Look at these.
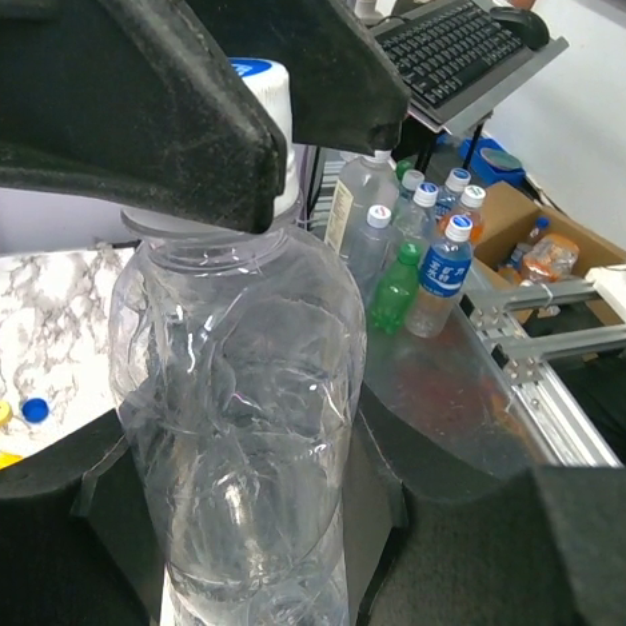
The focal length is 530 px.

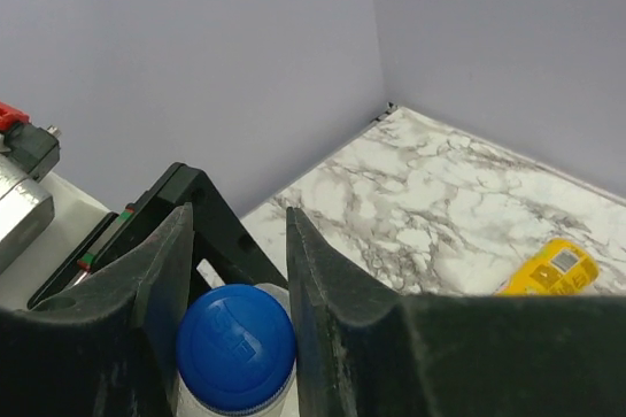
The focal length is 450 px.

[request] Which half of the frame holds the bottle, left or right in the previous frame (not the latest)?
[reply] right
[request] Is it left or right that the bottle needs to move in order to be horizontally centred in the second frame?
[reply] left
